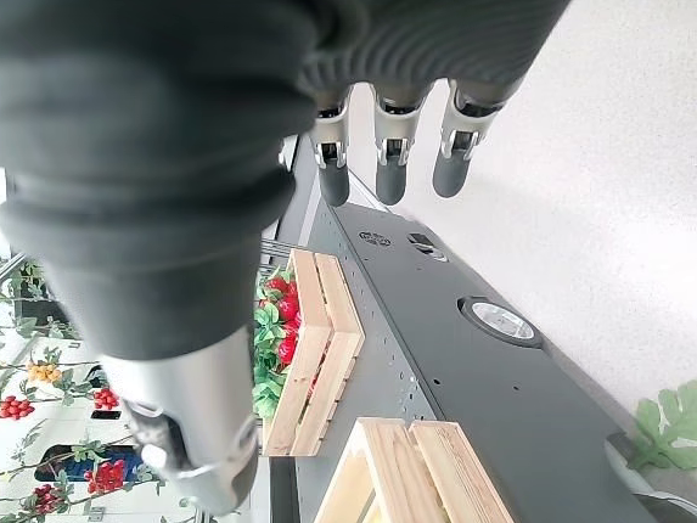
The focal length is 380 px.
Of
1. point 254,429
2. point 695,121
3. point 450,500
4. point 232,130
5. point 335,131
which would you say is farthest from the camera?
point 695,121

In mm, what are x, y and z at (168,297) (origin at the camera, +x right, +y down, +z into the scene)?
(-25, 5, 53)

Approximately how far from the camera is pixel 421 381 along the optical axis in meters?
0.474

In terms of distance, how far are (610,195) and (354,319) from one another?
0.512 metres

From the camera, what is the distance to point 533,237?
870 mm

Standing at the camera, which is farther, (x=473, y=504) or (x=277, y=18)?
(x=473, y=504)

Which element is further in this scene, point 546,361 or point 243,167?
point 546,361

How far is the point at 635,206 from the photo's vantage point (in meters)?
0.669

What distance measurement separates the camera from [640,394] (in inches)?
22.72

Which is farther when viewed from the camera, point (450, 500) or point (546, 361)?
point (546, 361)

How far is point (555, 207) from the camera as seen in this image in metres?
0.834

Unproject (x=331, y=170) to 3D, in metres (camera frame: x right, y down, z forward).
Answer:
(-0.008, -0.043, 0.184)

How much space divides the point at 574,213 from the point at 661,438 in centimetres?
42.3

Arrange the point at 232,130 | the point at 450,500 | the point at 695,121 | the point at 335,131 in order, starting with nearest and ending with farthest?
the point at 232,130 < the point at 335,131 < the point at 450,500 < the point at 695,121

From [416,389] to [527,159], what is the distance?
0.718m

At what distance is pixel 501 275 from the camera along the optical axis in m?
0.936

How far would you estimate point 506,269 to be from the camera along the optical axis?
0.926m

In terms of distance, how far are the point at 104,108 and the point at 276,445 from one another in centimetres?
79.7

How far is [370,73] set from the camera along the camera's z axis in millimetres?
79

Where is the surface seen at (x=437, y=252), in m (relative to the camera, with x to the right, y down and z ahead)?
(0.255, -0.026, 1.111)

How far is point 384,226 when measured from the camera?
1119mm

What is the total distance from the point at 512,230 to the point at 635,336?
387 mm

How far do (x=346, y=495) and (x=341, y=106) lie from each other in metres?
0.315
